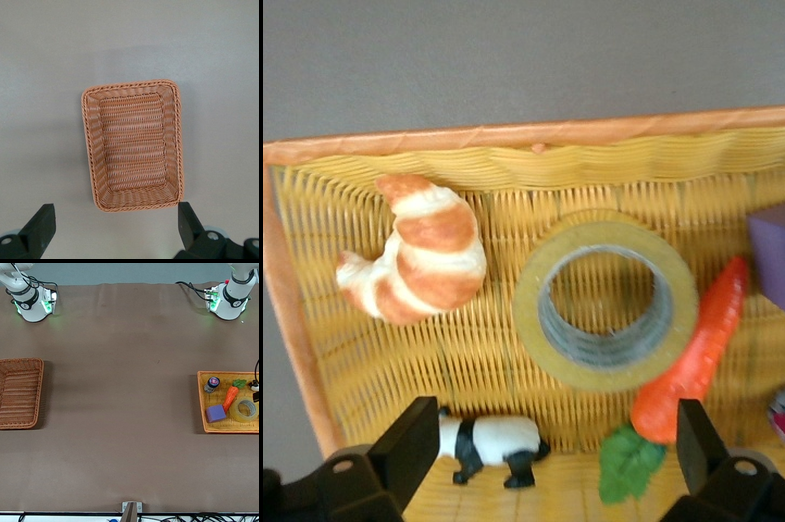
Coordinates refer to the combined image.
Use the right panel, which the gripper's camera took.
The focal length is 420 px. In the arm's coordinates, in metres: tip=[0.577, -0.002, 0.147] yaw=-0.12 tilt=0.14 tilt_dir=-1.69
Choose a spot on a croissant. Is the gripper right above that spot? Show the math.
Croissant: pixel (421, 264)
Where the gripper would land: (569, 304)
Gap right in the picture ≈ -0.084 m
Gap up in the picture ≈ 0.044 m
Picture right, in the arm's axes = (cos(yaw), sin(yaw)) = (cos(-0.12), sin(-0.12)) = (0.993, -0.120)
Picture up, in the arm's axes = (-sin(yaw), cos(yaw)) = (0.120, 0.993)
Move = gap right × picture right + gap up × picture up = -0.084 × (0.993, -0.120) + 0.044 × (0.120, 0.993) = (-0.078, 0.054) m
Goal = tip + move = (0.577, -0.002) + (-0.078, 0.054) = (0.499, 0.052) m
Length of the move = √((-0.078)² + 0.054²) = 0.095 m
Lined up (within 0.02 m)? 0.095 ≥ 0.02, so no
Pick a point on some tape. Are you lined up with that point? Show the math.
Tape: pixel (605, 301)
Where the gripper would land: (569, 304)
Gap right in the picture ≈ 0.027 m
Gap up in the picture ≈ 0.002 m
Picture right, in the arm's axes = (cos(yaw), sin(yaw)) = (cos(-0.12), sin(-0.12)) = (0.993, -0.120)
Picture up, in the arm's axes = (-sin(yaw), cos(yaw)) = (0.120, 0.993)
Move = gap right × picture right + gap up × picture up = 0.027 × (0.993, -0.120) + 0.002 × (0.120, 0.993) = (0.027, -0.001) m
Goal = tip + move = (0.577, -0.002) + (0.027, -0.001) = (0.604, -0.003) m
Length of the move = √(0.027² + (-0.001)²) = 0.027 m
Lined up (within 0.02 m)? 0.027 ≥ 0.02, so no
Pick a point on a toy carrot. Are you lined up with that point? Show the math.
Toy carrot: pixel (697, 354)
Where the gripper would land: (569, 304)
Gap right in the picture ≈ 0.087 m
Gap up in the picture ≈ -0.027 m
Picture right, in the arm's axes = (cos(yaw), sin(yaw)) = (cos(-0.12), sin(-0.12)) = (0.993, -0.120)
Picture up, in the arm's axes = (-sin(yaw), cos(yaw)) = (0.120, 0.993)
Move = gap right × picture right + gap up × picture up = 0.087 × (0.993, -0.120) + (-0.027) × (0.120, 0.993) = (0.083, -0.037) m
Goal = tip + move = (0.577, -0.002) + (0.083, -0.037) = (0.660, -0.039) m
Length of the move = √(0.083² + (-0.037)²) = 0.091 m
Lined up (within 0.02 m)? 0.091 ≥ 0.02, so no
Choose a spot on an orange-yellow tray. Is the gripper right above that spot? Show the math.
Orange-yellow tray: pixel (559, 136)
Where the gripper would land: (569, 304)
Gap right in the picture ≈ 0.000 m
Gap up in the picture ≈ 0.114 m
Picture right, in the arm's axes = (cos(yaw), sin(yaw)) = (cos(-0.12), sin(-0.12)) = (0.993, -0.120)
Picture up, in the arm's axes = (-sin(yaw), cos(yaw)) = (0.120, 0.993)
Move = gap right × picture right + gap up × picture up = 0.000 × (0.993, -0.120) + 0.114 × (0.120, 0.993) = (0.014, 0.113) m
Goal = tip + move = (0.577, -0.002) + (0.014, 0.113) = (0.591, 0.111) m
Length of the move = √(0.014² + 0.113²) = 0.114 m
Lined up (within 0.02 m)? 0.114 ≥ 0.02, so no
